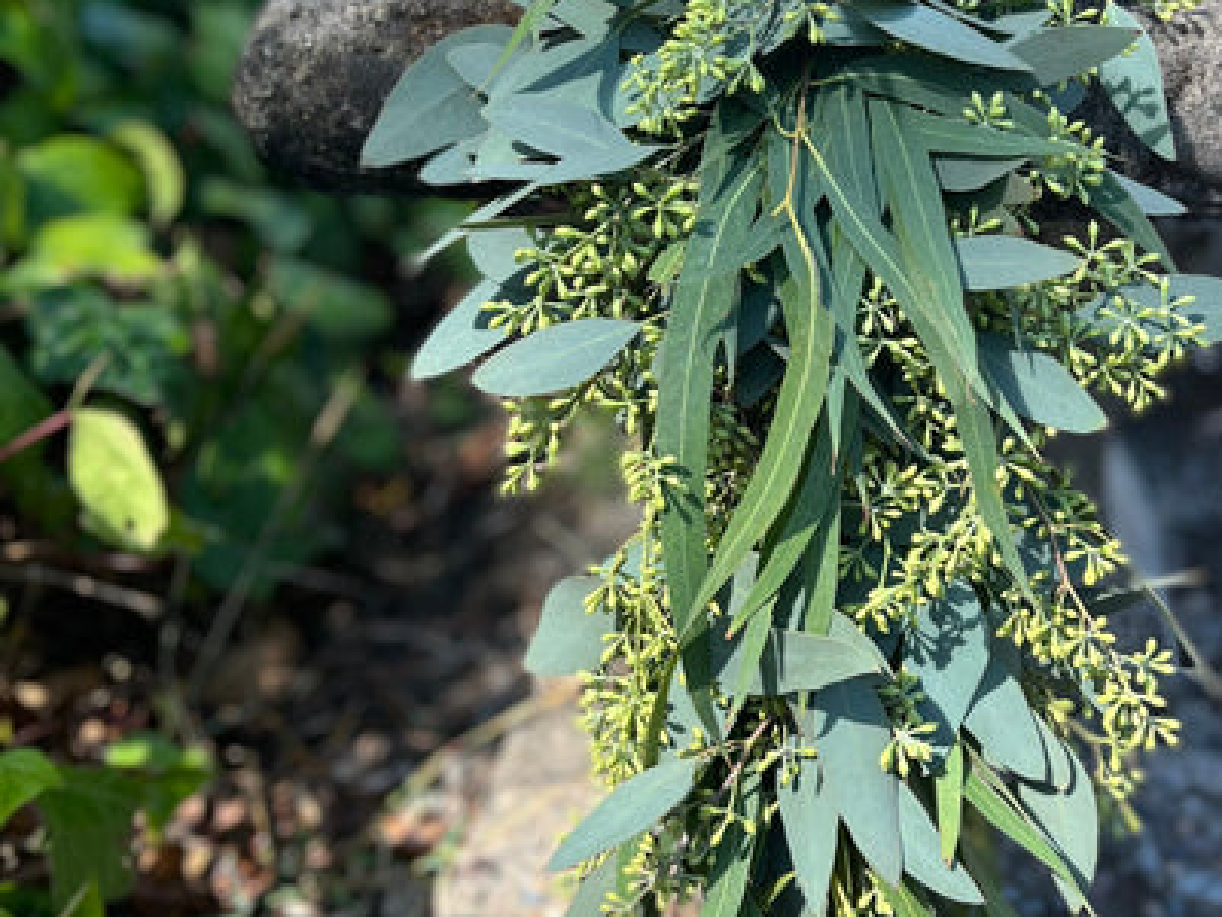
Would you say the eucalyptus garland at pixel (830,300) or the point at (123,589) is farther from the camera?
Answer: point at (123,589)
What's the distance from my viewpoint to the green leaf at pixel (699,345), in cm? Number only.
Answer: 78.0
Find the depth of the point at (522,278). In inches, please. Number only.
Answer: 32.5
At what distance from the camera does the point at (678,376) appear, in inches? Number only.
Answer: 30.7
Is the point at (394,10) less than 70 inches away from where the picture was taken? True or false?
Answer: true
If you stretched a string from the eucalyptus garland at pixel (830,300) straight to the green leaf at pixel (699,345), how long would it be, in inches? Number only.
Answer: 1.8
